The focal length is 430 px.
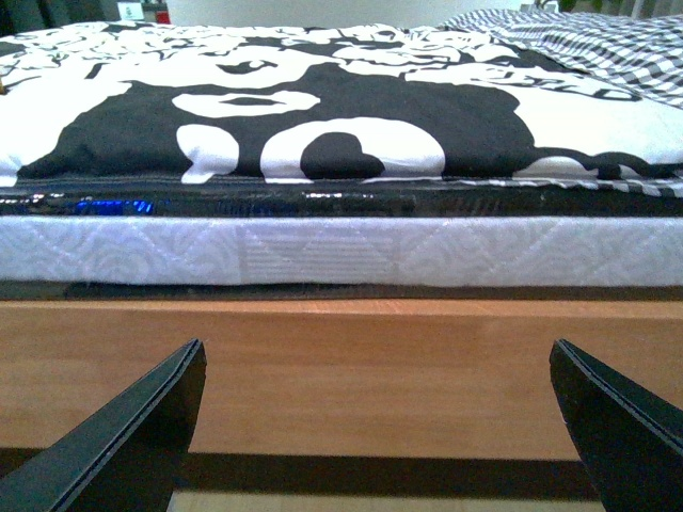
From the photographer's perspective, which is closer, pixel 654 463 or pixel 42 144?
pixel 654 463

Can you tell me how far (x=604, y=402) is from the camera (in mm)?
81

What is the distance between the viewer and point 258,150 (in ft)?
0.890

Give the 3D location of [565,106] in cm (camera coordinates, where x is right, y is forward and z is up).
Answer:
(17.2, 32.3, 11.9)

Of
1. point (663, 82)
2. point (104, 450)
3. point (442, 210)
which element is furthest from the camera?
point (663, 82)

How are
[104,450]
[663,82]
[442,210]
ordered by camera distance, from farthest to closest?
1. [663,82]
2. [442,210]
3. [104,450]

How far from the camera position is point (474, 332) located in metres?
0.274

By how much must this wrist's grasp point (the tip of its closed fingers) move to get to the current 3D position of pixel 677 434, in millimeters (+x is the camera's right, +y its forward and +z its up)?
(46, -33, -6)

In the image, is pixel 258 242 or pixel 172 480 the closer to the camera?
pixel 172 480

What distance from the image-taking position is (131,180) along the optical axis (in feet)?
0.885

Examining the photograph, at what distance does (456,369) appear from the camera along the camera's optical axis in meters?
0.291

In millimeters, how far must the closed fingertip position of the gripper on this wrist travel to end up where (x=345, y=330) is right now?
178

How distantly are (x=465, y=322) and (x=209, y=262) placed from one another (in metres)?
0.170

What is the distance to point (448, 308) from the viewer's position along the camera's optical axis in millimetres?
273

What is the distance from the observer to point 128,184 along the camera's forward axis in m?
0.266

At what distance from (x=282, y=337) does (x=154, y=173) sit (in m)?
0.137

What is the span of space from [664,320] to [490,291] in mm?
107

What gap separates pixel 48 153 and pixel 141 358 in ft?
0.486

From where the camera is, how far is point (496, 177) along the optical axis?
10.76 inches

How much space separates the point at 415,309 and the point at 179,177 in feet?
0.568

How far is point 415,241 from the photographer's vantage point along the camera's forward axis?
27.2cm

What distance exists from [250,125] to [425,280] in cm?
16.0

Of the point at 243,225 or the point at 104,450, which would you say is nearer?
the point at 104,450

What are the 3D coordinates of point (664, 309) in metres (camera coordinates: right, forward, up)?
(0.206, 0.268, -0.032)

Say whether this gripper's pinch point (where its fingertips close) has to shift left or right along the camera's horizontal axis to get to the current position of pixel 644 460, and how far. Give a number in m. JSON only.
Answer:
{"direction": "right", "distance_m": 0.045}

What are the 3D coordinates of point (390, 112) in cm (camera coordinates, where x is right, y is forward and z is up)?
(3.6, 31.2, 10.9)

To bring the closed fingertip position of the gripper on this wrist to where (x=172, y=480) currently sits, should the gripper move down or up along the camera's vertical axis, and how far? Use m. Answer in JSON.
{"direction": "down", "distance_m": 0.022}
